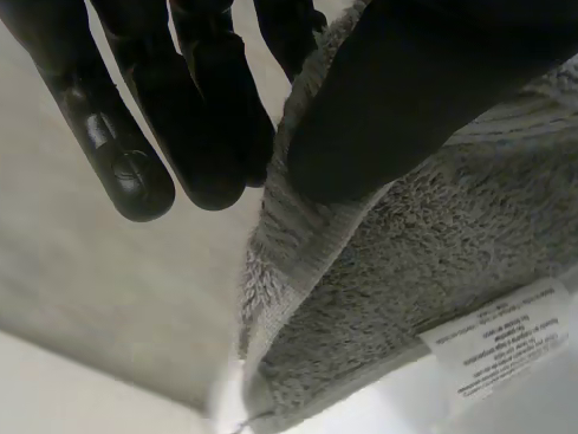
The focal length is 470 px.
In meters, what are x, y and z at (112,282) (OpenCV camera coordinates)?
(-0.226, 0.083, 0.584)

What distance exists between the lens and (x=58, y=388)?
1.693ft

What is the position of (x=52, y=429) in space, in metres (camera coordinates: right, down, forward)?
(-0.238, 0.214, 0.453)

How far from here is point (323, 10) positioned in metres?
0.586

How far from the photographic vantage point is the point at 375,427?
1.314 ft

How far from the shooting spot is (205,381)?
2.152ft

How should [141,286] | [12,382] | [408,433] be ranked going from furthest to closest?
[141,286], [12,382], [408,433]

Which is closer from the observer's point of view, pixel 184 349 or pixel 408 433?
pixel 408 433

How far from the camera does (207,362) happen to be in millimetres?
650

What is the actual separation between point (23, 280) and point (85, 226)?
0.332 feet

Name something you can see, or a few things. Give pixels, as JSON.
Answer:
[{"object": "white label", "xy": [497, 342]}]

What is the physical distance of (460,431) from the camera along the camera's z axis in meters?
0.334

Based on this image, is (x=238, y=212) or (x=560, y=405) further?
(x=238, y=212)

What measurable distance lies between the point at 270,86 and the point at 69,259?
33.1 cm

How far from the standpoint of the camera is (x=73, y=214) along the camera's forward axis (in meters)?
0.551

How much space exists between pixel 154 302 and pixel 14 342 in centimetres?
17.0

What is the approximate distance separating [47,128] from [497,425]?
52.3 centimetres

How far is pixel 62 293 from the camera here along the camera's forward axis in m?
0.569
